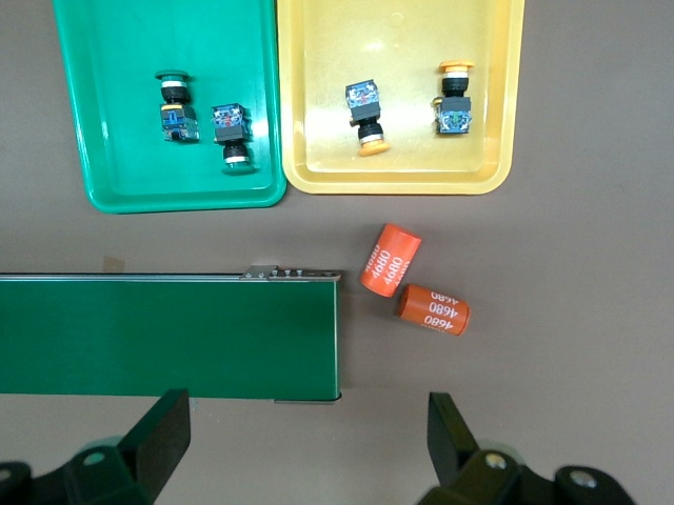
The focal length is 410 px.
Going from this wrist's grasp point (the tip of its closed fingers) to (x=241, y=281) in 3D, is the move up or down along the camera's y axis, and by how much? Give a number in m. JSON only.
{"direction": "up", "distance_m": 0.029}

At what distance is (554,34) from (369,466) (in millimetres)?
610

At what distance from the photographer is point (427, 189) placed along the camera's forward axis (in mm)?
483

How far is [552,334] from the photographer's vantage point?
1.751 ft

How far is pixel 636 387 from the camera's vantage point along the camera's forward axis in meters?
0.54

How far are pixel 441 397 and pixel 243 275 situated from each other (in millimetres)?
387

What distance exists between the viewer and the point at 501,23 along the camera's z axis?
0.45 metres

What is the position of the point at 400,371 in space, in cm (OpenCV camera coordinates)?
(8.3, 16.1, 55.7)

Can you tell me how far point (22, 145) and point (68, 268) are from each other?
0.17m

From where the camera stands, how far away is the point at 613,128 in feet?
1.56

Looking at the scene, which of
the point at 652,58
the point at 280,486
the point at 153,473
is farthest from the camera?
the point at 280,486

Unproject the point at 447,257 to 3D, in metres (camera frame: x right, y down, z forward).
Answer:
(0.137, 0.004, 0.521)

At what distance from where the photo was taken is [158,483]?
12.5cm

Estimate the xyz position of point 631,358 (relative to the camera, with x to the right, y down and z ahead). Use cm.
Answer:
(38.6, 13.8, 53.4)

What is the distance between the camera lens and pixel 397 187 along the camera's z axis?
0.48 metres

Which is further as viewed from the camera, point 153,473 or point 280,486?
point 280,486

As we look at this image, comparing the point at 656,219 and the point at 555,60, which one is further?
the point at 656,219

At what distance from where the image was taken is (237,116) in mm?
472

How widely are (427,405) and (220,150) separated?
0.44 meters

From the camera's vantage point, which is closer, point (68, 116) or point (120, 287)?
point (120, 287)

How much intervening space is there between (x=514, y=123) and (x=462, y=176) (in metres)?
0.08

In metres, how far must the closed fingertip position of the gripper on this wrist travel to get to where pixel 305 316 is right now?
0.32

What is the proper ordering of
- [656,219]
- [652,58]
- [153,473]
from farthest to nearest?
[656,219], [652,58], [153,473]

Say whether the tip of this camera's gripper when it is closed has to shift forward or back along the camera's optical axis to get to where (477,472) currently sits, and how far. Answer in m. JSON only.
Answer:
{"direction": "back", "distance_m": 0.064}

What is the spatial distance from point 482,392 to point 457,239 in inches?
8.61

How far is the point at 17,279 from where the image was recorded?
1.605ft

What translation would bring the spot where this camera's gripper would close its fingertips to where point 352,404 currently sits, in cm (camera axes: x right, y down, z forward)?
(2.8, 15.1, 40.7)
